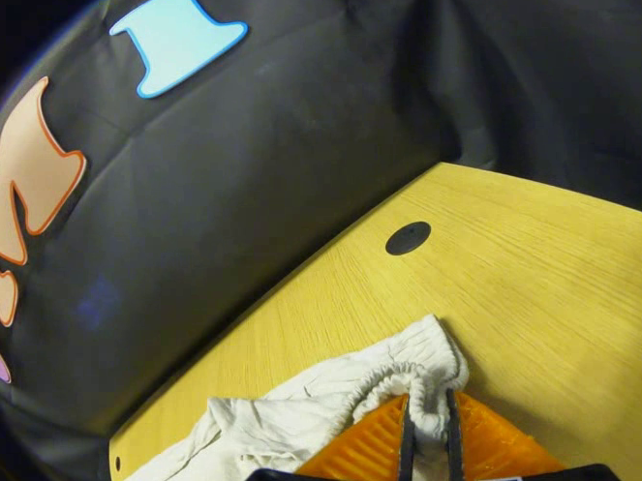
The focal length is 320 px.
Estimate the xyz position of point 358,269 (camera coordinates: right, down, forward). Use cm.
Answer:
(4.1, 3.6, 34.1)

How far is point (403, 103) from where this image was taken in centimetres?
39.6

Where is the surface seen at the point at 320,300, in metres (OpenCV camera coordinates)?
(-0.003, 0.074, 0.339)

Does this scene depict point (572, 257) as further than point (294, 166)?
No

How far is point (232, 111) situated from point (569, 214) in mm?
381

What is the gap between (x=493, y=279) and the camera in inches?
8.28

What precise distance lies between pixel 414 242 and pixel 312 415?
21.8 centimetres

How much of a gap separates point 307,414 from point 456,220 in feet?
0.84

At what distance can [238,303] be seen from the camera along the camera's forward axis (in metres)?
0.44

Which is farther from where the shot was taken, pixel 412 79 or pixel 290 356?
pixel 412 79

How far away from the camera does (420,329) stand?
0.20m

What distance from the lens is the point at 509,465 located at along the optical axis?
0.06 m

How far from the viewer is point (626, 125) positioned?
0.752 ft

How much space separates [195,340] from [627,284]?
0.53m

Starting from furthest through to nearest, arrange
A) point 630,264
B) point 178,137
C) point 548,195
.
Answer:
point 178,137, point 548,195, point 630,264

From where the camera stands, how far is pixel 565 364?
12.1 centimetres

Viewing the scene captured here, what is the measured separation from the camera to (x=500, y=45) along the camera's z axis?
334mm

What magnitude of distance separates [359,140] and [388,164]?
0.06 metres

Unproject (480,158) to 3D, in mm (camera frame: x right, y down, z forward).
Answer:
(253, -163, 451)

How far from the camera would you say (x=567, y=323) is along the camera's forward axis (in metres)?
0.14

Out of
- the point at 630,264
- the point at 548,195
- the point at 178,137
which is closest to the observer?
the point at 630,264

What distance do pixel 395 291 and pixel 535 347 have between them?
0.14m

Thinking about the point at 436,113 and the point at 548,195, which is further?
the point at 436,113
